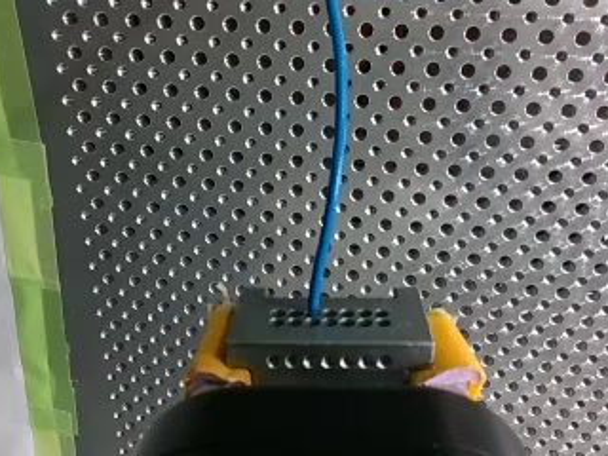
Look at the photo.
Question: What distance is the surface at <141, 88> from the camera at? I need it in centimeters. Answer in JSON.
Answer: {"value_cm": 37.1}

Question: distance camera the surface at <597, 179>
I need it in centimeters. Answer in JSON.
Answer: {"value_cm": 34.6}

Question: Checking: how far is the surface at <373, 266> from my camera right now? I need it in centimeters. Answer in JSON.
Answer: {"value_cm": 39.3}

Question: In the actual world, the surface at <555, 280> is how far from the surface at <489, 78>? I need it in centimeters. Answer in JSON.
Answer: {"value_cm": 14.2}

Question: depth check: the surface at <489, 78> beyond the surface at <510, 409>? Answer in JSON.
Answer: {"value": false}

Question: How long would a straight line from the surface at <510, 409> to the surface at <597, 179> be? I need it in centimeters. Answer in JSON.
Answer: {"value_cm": 18.4}

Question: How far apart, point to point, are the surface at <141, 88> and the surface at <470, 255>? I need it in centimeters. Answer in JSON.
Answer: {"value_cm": 24.2}

